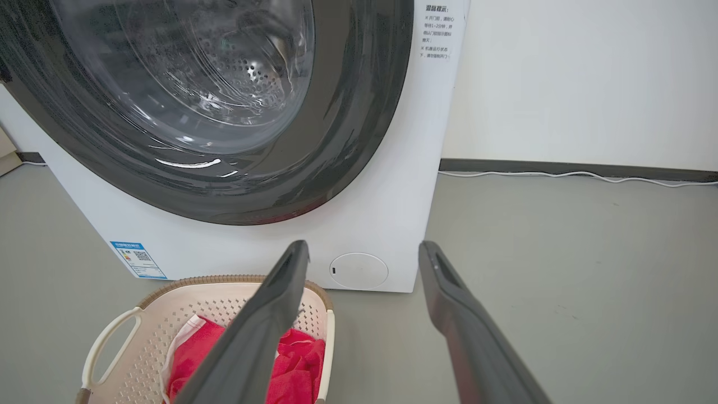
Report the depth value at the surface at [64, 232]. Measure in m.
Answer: 0.837 metres.
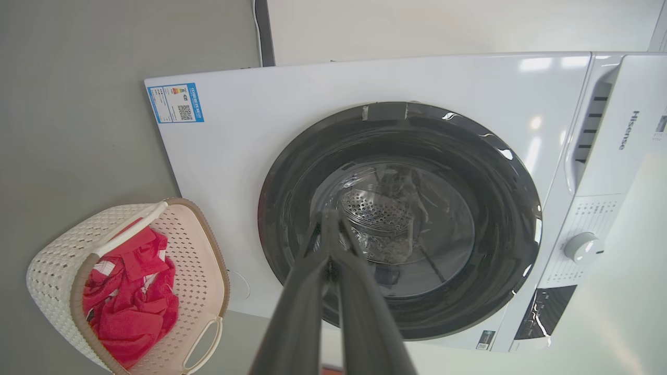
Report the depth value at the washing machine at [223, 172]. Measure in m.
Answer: 0.561 metres.
